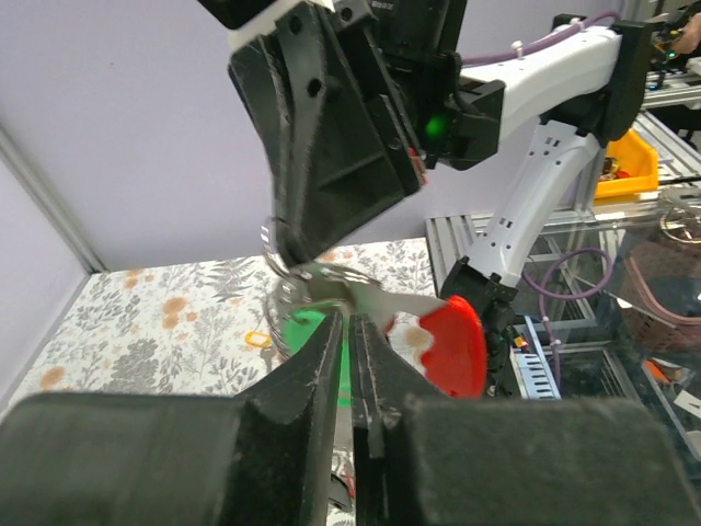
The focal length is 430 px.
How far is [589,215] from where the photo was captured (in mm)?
807

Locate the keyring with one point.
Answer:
(259, 340)

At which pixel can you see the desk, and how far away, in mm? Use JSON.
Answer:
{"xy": [142, 318], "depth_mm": 780}

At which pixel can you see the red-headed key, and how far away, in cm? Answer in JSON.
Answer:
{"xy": [454, 345], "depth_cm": 16.0}

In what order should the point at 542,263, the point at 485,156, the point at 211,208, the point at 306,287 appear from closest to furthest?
the point at 306,287
the point at 485,156
the point at 542,263
the point at 211,208

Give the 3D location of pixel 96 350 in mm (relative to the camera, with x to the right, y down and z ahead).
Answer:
(-448, 143, 738)

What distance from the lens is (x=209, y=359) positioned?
68.4 cm

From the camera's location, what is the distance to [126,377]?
68.3cm

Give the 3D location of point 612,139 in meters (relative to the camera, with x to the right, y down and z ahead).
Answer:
(0.289, -0.143, 0.468)

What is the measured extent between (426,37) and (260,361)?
0.531 m

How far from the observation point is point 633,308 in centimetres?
64.2

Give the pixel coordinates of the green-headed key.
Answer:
(310, 330)

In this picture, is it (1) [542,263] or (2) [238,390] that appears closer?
(2) [238,390]

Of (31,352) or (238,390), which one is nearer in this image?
(238,390)

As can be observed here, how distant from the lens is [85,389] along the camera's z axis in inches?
26.65

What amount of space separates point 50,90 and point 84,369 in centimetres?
46.9

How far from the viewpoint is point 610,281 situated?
2.258ft

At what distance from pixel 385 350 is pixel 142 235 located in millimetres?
921

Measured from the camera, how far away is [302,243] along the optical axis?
15.3 cm

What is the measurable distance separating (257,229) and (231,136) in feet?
0.678

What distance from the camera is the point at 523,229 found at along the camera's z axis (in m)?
0.499
